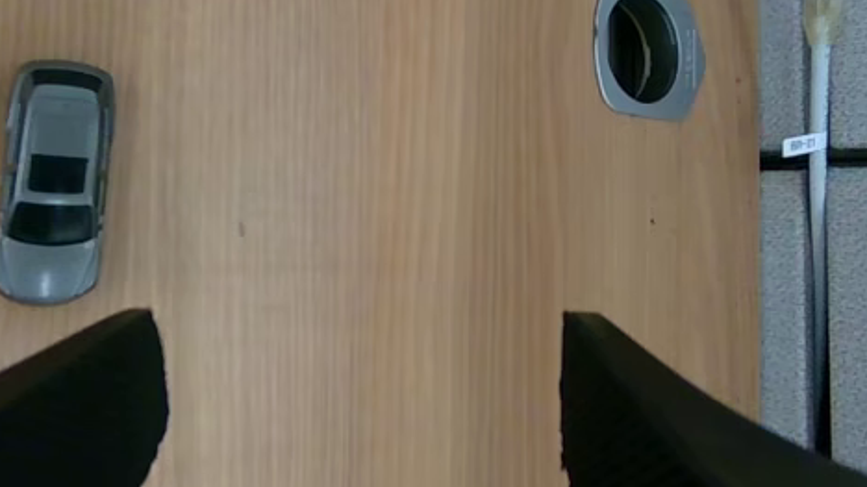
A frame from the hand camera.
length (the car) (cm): 6.8
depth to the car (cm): 19.2
